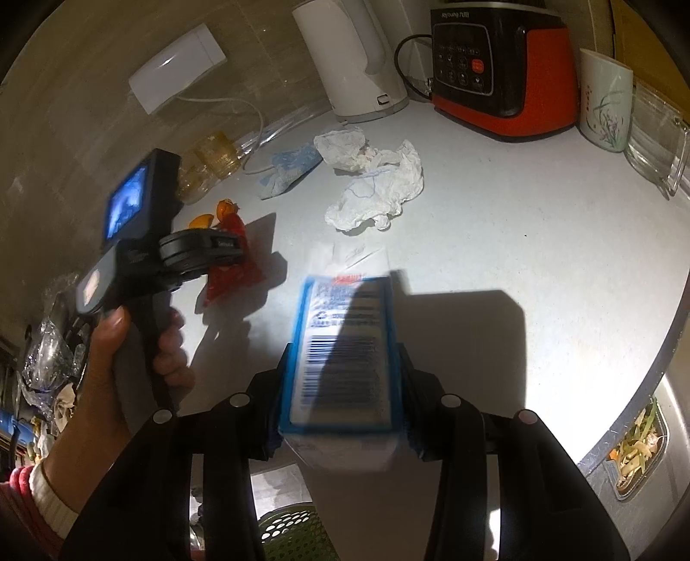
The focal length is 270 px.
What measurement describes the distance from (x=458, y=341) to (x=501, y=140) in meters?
0.278

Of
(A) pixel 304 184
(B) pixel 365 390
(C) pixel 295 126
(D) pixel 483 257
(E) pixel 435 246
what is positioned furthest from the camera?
(C) pixel 295 126

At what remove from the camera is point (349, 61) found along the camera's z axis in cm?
31.3

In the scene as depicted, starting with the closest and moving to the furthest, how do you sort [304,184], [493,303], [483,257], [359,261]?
[493,303], [483,257], [359,261], [304,184]

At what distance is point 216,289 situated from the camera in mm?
261

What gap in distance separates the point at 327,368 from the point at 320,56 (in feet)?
1.570

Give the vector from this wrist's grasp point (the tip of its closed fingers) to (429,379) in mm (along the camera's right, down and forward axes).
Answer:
(29, -3, -43)

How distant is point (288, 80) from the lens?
0.447m

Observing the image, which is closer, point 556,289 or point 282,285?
point 556,289

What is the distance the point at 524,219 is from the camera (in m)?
0.197

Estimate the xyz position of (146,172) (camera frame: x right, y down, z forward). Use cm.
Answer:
(-14.3, -8.1, 14.1)

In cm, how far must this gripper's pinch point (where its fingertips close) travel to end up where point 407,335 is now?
7.1

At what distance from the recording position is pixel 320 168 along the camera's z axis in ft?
1.183

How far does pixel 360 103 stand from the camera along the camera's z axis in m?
0.380

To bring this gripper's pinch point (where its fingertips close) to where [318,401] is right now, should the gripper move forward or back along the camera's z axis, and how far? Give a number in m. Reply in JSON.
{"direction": "back", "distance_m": 0.048}

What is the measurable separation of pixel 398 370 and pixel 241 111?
0.599 metres

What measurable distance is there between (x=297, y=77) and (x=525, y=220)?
0.539m

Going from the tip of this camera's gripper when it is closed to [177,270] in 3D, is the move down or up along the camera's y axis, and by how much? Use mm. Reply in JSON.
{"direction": "up", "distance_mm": 46}

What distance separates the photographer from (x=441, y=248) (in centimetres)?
21.4

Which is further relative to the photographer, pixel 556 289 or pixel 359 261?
pixel 359 261

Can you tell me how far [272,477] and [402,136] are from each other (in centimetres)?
42.9

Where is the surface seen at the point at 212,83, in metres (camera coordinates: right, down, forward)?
(-0.273, -0.416, 0.382)

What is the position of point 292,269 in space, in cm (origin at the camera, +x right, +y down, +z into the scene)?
(-5.1, -1.4, 26.2)

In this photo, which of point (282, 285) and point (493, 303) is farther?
point (282, 285)

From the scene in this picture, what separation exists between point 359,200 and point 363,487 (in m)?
0.240

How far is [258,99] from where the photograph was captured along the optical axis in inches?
17.85

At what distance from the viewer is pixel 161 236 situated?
14.1cm
